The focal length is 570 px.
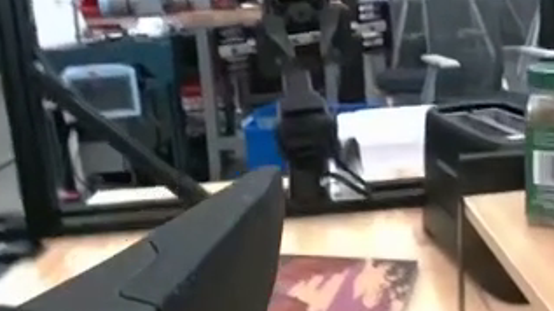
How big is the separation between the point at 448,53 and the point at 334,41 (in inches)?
105.93

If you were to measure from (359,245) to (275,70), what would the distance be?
0.254 metres

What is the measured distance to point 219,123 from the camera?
2.851 metres

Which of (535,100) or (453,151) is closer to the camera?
(535,100)

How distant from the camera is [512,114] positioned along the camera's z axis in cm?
63.7

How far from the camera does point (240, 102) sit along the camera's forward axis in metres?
2.886

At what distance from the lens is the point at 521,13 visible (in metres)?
4.629

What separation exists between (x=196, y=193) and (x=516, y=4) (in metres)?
4.592

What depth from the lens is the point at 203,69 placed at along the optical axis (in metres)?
2.728

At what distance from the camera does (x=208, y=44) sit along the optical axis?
104.83 inches

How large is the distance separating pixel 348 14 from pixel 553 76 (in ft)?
0.845

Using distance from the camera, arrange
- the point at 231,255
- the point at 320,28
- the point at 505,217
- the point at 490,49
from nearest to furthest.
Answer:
the point at 231,255 → the point at 505,217 → the point at 320,28 → the point at 490,49

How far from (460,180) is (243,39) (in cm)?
27.2

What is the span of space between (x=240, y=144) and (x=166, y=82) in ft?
1.432

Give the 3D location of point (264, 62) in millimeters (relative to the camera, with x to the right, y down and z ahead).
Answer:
(-11, -95, 581)

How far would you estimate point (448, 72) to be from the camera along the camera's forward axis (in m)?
2.802

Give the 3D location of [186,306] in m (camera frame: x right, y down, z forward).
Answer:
(-0.010, 0.017, 0.069)

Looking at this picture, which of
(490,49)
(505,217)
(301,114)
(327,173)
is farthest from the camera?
(490,49)

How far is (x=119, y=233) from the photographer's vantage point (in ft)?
2.745

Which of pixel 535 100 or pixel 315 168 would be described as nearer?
pixel 535 100

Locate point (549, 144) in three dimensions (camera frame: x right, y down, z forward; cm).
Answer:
(17.5, -0.6, 34.2)

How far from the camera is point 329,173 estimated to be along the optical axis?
2.684 feet

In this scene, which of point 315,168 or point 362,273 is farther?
point 315,168
